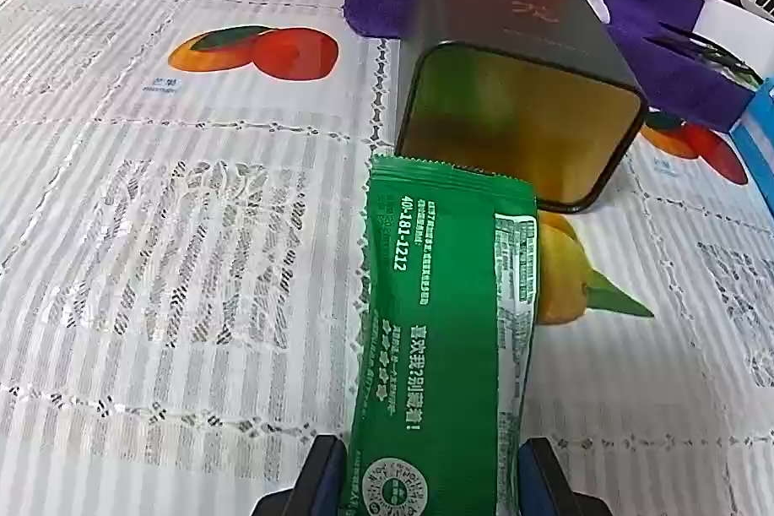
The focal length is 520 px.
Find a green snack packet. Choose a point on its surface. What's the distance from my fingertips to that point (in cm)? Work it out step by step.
Where the fingertips would meet: pixel (428, 455), depth ≈ 13.1 cm
Green snack packet: pixel (430, 481), depth ≈ 11.7 cm
Forward = object depth - fingertip depth = 11.7 - 13.1 = -1.4 cm
Right of the fingertips ≈ 0.1 cm
Down from the fingertips ≈ 0.3 cm
Straight-line distance = sqrt(forward^2 + right^2 + down^2) = sqrt((-1.4)^2 + 0.1^2 + 0.3^2) = 1.4 cm
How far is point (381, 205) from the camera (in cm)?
15.1
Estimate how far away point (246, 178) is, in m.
0.17
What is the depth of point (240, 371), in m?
0.13
